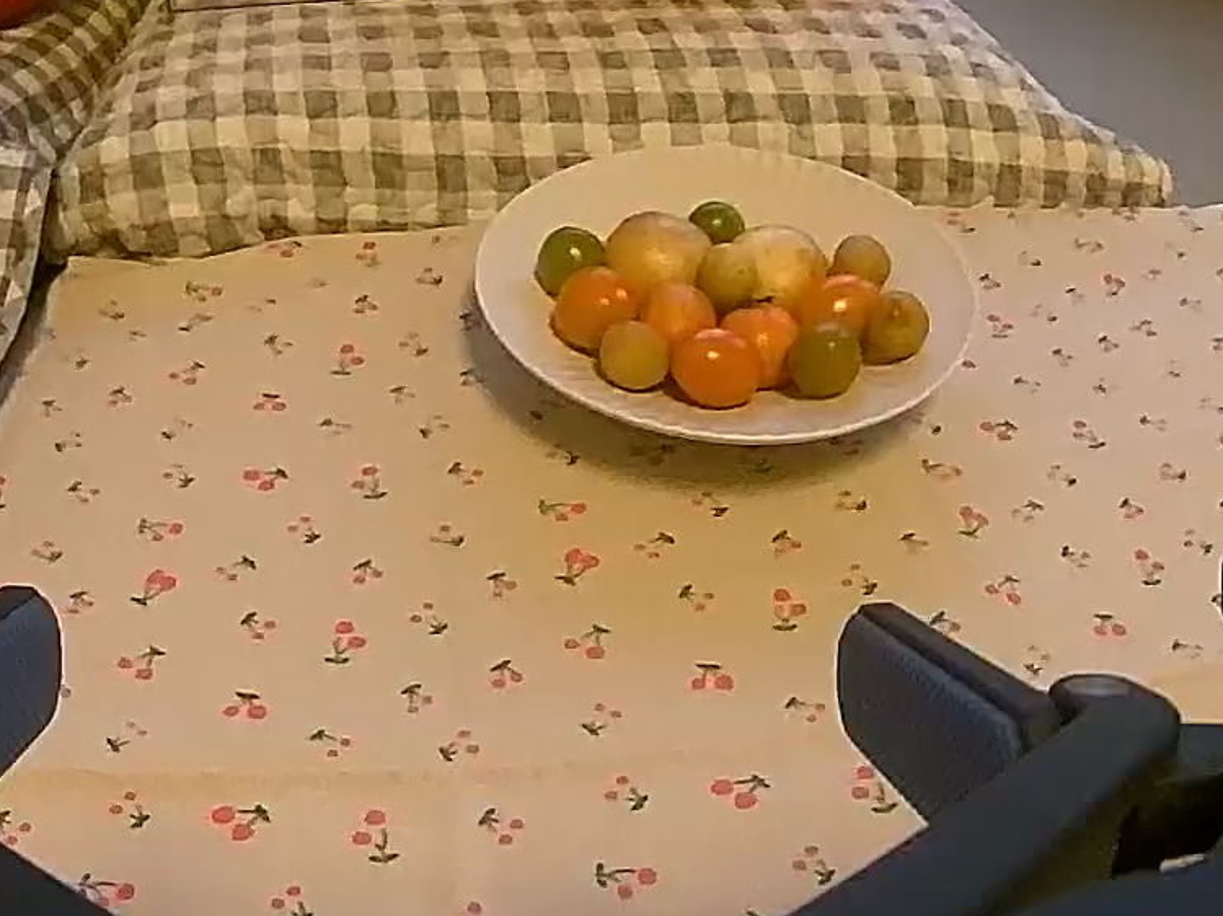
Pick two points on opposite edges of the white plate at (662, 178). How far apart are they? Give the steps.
True size ≈ 21.2 cm
Opposite edges: (476, 273), (976, 315)
Size in pixels = √((976 − 476)² + (315 − 273)²) = 502 px
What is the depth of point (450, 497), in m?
0.464
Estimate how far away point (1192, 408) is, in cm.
48.3
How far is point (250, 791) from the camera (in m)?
0.357
